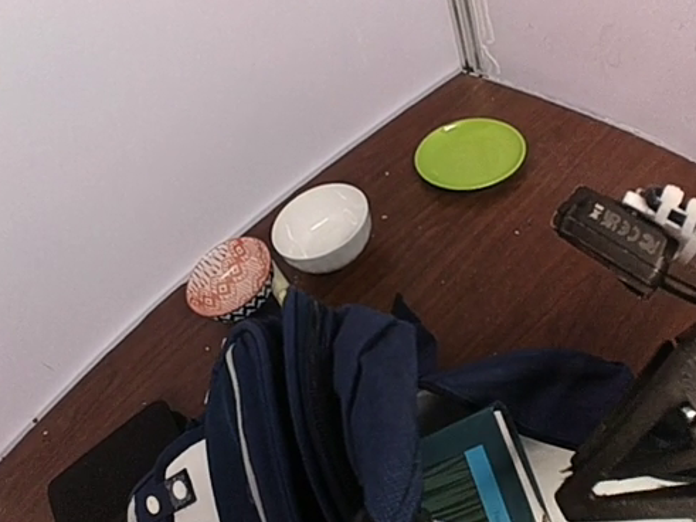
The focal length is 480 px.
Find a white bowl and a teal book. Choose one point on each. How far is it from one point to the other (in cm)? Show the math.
White bowl: at (321, 230), depth: about 58.0 cm
Teal book: at (481, 485), depth: about 22.9 cm
Difference across the image: about 21.4 cm
Depth difference = 58.0 - 22.9 = 35.1 cm
Total distance = sqrt(difference across the image^2 + depth difference^2) = sqrt(21.4^2 + 35.1^2) = 41.1 cm
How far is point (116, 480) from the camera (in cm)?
44.1
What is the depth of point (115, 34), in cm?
45.0
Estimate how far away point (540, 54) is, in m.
0.71
